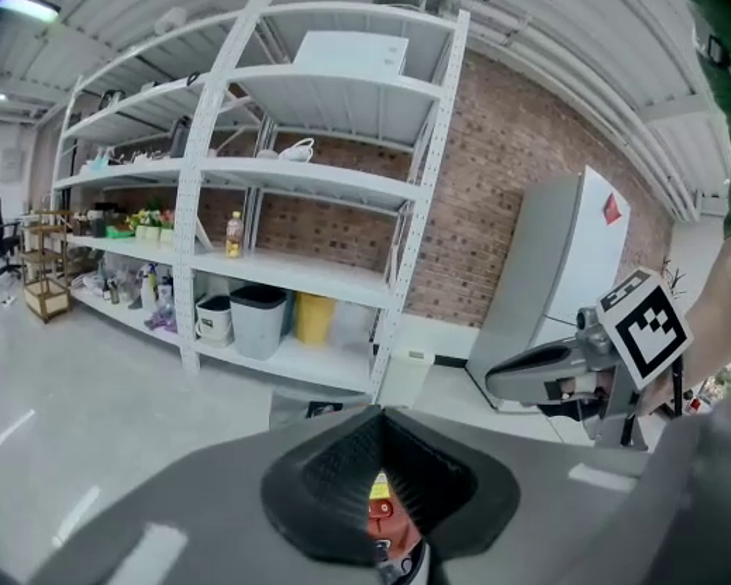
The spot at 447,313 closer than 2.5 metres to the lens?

yes

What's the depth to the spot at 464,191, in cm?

130.2

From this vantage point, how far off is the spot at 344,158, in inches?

49.6

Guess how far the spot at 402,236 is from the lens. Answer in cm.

138.4

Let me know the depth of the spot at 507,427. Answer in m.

0.950

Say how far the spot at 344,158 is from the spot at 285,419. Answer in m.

1.422

